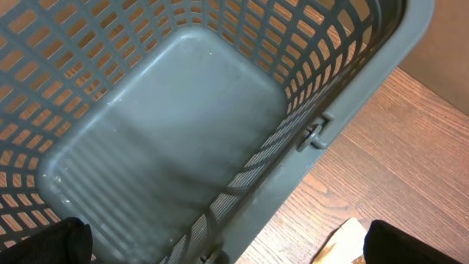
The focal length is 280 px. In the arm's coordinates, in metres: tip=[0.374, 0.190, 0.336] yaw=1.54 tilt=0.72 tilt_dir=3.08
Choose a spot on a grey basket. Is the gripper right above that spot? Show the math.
Grey basket: pixel (141, 91)
Where the gripper would land: (216, 226)
Error right in the image ≈ -0.120 m
Error up in the image ≈ 0.192 m
Image right, in the arm's axes = (cos(yaw), sin(yaw)) = (cos(1.54), sin(1.54)) = (0.031, 1.000)
Image up, in the arm's axes = (-sin(yaw), cos(yaw)) = (-1.000, 0.031)
Move = error right · image right + error up · image up = -0.120 · (0.031, 1.000) + 0.192 · (-1.000, 0.031) = (-0.196, -0.114) m
New position = tip + move = (0.374, 0.190) + (-0.196, -0.114) = (0.178, 0.076) m
Distance to move = √((-0.196)² + (-0.114)²) = 0.227 m
Lined up (within 0.02 m)? 0.227 ≥ 0.02, so no
